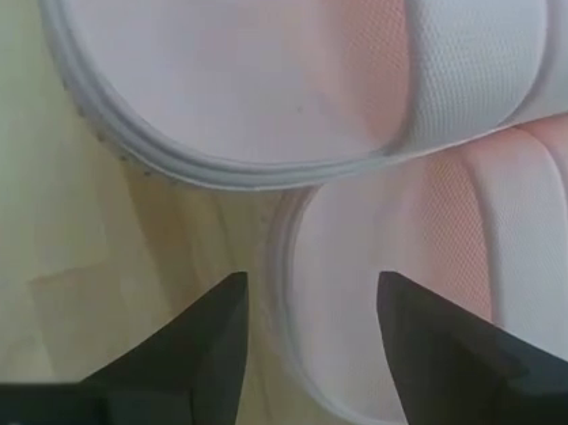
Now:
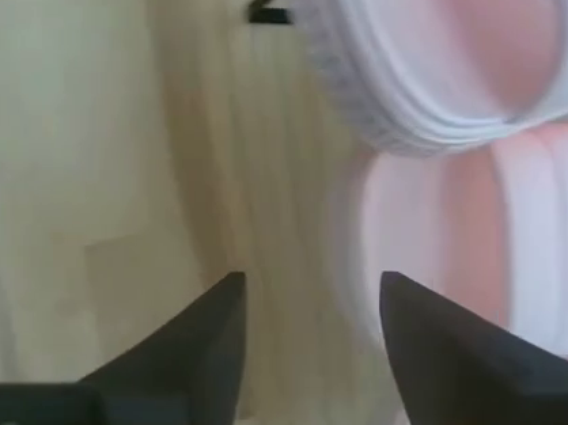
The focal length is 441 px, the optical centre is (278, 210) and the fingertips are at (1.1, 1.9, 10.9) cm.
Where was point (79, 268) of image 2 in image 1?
[29, 303]
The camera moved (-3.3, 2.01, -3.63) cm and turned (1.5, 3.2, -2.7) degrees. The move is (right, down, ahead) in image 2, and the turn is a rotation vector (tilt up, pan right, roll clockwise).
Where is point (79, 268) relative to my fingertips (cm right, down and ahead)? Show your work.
Match in image 1: (29, 303)
Lens distortion: small
Without the rotation = (29, 303) rotated by (-1.5, -3.2, 2.7) degrees = (-11, 306)
Parallax in x = -11 - 79 = -90 px
Pixels from centre = -11 - 278 = -289 px
Depth = (focal length * move right - pixels from centre * move ahead) / parallax = (441 * (-3.3) - (-289) * (-3.63)) / (-90) = (-1455.3 - 1049.07) / (-90) = -2504.37 / (-90) = 27.8 cm
Right of the camera = (x - centre x) * depth / focal length = (79 - 278) * 27.8 / 441 = -12.5 cm
Down from the camera = (y - centre y) * depth / focal length = (268 - 210) * 27.8 / 441 = 3.7 cm
From the fingertips = (right, down, depth) - fingertips = (-12.5, 3.7, 27.8) - (1.1, 1.9, 10.9) = (-13.6, 1.8, 16.9) cm
Is that point where the fingertips would close? no
